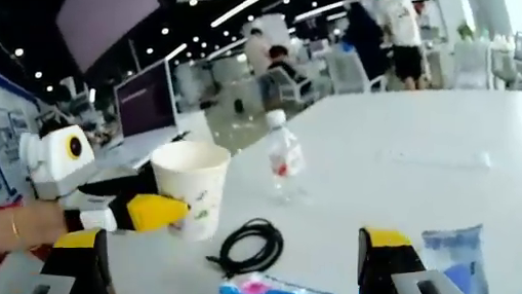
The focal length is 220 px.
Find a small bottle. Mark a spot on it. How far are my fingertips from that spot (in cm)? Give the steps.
Where the fingertips would meet: pixel (248, 226), depth ≈ 12.8 cm
Small bottle: pixel (284, 150), depth ≈ 36.6 cm
Ahead = object depth - fingertip depth = 36.6 - 12.8 = 23.8 cm
Right of the fingertips ≈ 8.1 cm
Down from the fingertips ≈ -3.2 cm
Total distance = √(ahead² + right² + down²) = √(23.8² + 8.1² + (-3.2)²) = 25.3 cm
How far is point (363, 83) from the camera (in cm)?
186.3
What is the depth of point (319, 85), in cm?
279.6
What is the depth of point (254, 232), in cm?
34.4
